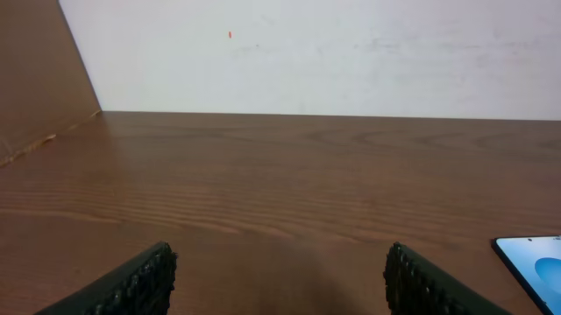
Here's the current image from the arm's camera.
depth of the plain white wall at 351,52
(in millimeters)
533 mm
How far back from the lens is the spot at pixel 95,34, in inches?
23 in
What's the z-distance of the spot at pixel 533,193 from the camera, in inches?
15 in
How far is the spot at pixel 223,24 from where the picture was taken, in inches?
21 in
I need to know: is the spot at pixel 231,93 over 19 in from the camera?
yep
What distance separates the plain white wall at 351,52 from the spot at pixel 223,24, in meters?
0.25 m
